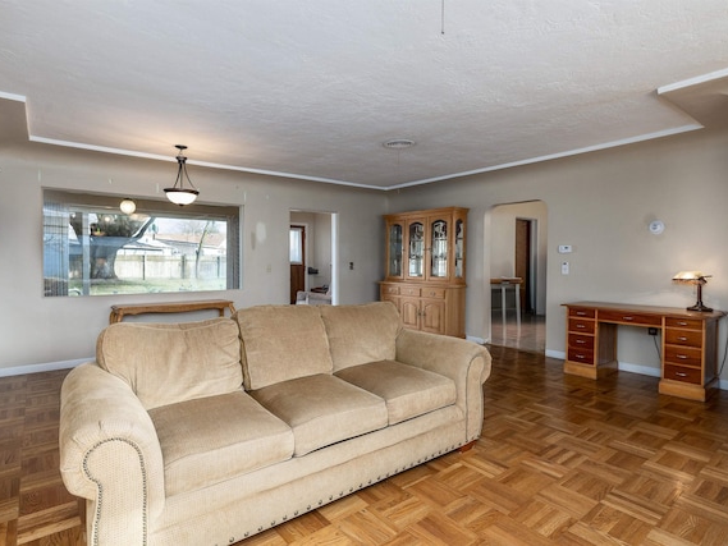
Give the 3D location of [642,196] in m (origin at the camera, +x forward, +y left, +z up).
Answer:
(4.55, -2.85, 0.79)

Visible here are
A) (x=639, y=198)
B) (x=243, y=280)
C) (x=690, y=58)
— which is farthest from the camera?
(x=243, y=280)

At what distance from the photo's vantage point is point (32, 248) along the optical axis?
14.7ft

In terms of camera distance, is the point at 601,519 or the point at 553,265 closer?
the point at 601,519

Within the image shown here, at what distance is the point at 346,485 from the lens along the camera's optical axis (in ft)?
6.96

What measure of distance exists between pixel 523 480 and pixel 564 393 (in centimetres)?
178

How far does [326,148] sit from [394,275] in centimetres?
307

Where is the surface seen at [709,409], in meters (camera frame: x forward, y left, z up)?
(3.51, -2.72, -1.08)

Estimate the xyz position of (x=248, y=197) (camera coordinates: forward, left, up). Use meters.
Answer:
(5.85, 1.56, 1.02)

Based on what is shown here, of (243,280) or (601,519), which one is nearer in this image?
(601,519)

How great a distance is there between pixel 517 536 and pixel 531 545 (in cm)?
7

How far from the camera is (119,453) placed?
146cm

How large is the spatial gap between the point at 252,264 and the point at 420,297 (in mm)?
2423

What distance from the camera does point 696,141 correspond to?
13.3 feet

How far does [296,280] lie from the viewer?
9.36m

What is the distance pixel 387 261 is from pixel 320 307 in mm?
4017

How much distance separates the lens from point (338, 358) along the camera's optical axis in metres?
2.86

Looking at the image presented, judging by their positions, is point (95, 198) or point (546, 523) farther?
point (95, 198)

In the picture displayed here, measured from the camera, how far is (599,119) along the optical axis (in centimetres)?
343

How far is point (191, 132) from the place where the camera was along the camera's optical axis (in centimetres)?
362

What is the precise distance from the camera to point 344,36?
2.13 m

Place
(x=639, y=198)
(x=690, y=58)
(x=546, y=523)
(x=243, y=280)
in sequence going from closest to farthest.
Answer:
(x=546, y=523) → (x=690, y=58) → (x=639, y=198) → (x=243, y=280)

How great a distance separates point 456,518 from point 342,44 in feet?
7.75
